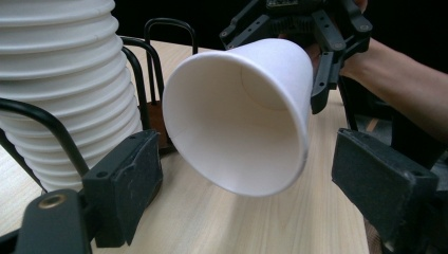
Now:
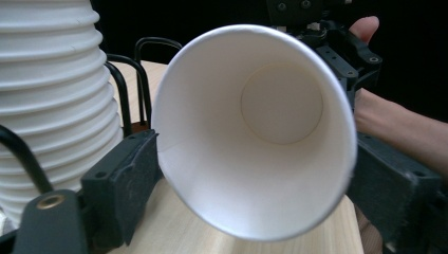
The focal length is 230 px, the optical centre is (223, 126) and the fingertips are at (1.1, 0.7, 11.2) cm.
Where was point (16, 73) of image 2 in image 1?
[49, 62]
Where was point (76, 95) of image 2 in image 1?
[100, 80]
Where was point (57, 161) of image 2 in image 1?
[87, 140]
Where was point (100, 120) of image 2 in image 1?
[121, 102]
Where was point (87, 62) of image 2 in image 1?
[107, 49]
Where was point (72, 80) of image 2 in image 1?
[96, 66]
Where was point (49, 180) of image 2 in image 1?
[82, 156]
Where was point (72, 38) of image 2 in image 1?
[94, 27]
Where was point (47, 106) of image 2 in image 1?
[76, 90]
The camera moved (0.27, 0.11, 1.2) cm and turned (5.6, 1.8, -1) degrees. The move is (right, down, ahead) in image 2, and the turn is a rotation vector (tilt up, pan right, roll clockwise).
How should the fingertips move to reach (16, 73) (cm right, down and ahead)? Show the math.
In image 1: (49, 62)
Lens distortion: small
Corrected for the turn = (49, 62) rotated by (-5.6, -1.8, 1) degrees = (43, 81)
Parallax in x = 43 - 16 = 27 px
Pixels from centre = 43 - 223 = -180 px
Depth = (focal length * move right - pixels from centre * move ahead) / parallax = (230 * 0.27 - (-180) * 1.2) / 27 = (62.1 - (-216)) / 27 = 278.1 / 27 = 10.3 cm
Right of the camera = (x - centre x) * depth / focal length = (16 - 223) * 10.3 / 230 = -9.3 cm
Down from the camera = (y - centre y) * depth / focal length = (73 - 126) * 10.3 / 230 = -2.4 cm
From the fingertips = (right, down, depth) - fingertips = (-9.3, -2.4, 10.3) - (1.1, 0.7, 11.2) = (-10.4, -3.1, -0.9) cm
If I closed now, would that point be between the fingertips? no
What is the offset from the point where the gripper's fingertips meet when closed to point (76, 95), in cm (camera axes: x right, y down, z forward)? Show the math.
In image 1: (100, 80)
Lens distortion: small
Corrected for the turn = (100, 80) rotated by (-5.6, -1.8, 1) degrees = (93, 100)
Parallax in x = 93 - 76 = 17 px
Pixels from centre = 93 - 223 = -130 px
Depth = (focal length * move right - pixels from centre * move ahead) / parallax = (230 * 0.27 - (-130) * 1.2) / 17 = (62.1 - (-156)) / 17 = 218.1 / 17 = 12.8 cm
Right of the camera = (x - centre x) * depth / focal length = (76 - 223) * 12.8 / 230 = -8.2 cm
Down from the camera = (y - centre y) * depth / focal length = (95 - 126) * 12.8 / 230 = -1.7 cm
From the fingertips = (right, down, depth) - fingertips = (-8.2, -1.7, 12.8) - (1.1, 0.7, 11.2) = (-9.3, -2.4, 1.6) cm
If I closed now, would that point be between the fingertips? no
